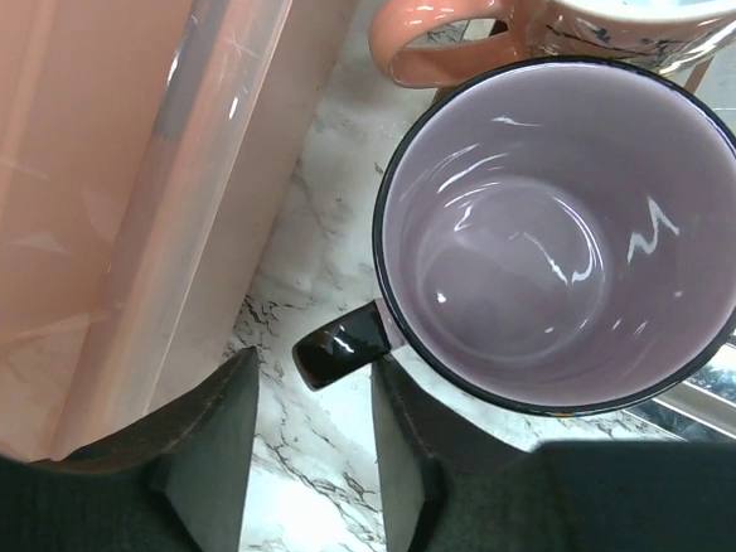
1. Would reaching the orange mug near <664, 33> require the gripper fingertips to move farther than 8 cm in a straight line? Write 1 for yes and 0 for no.
1
2. Does pushing the gripper 10 cm ahead make its fingertips overshoot the lilac mug near <555, 222>? Write 1 for yes and 0 for no.
1
3. The gripper should back off from the lilac mug near <555, 222>; which way should it move sideways?
left
4. To place the orange mug near <664, 33> at the lilac mug near <555, 222>, would a person move it down or up in the picture?
down
